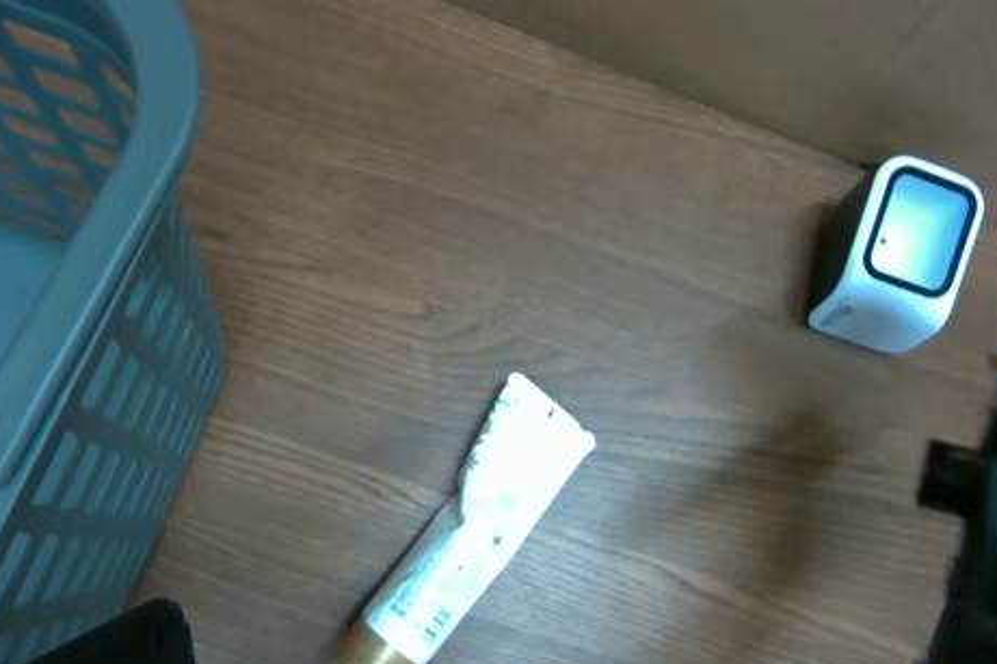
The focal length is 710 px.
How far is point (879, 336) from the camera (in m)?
0.539
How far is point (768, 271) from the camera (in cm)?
56.2
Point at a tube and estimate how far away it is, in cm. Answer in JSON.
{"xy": [533, 446], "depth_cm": 46.4}
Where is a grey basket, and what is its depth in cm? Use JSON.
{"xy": [37, 336], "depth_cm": 19.5}
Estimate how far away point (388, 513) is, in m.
0.464
